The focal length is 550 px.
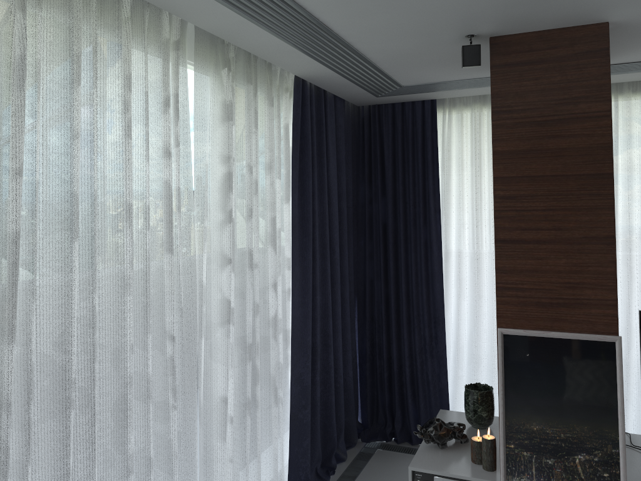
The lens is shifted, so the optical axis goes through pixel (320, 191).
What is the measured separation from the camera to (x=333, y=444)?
12.1 ft

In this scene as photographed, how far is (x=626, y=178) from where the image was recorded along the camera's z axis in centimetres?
368

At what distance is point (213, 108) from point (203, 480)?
5.51 feet

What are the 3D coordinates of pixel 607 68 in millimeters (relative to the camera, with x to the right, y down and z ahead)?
(1239, -529, 2386)

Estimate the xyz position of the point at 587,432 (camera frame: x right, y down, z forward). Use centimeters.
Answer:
(114, 103, 236)

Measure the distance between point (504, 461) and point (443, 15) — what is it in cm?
197

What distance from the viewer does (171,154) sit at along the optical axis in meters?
2.20

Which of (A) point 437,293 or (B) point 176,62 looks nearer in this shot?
(B) point 176,62

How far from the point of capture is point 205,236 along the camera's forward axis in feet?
8.09

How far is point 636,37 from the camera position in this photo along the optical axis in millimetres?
2621

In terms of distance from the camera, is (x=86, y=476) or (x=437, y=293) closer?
(x=86, y=476)

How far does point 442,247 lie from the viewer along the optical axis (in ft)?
13.4

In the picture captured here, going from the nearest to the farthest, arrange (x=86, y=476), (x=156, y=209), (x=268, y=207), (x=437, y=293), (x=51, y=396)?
(x=51, y=396), (x=86, y=476), (x=156, y=209), (x=268, y=207), (x=437, y=293)

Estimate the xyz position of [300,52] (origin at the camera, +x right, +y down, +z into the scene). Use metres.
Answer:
(-0.10, -0.70, 2.78)

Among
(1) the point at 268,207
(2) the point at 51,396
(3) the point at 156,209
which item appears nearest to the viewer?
(2) the point at 51,396

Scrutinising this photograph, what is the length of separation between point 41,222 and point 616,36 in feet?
8.41

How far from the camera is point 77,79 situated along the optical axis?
5.86 feet

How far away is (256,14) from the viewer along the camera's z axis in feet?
7.30

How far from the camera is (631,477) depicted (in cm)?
255

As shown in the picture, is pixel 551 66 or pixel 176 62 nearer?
pixel 176 62

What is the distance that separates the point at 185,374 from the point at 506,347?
1424 mm

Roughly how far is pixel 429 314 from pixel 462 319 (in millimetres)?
247

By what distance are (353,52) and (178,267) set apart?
1.36 metres
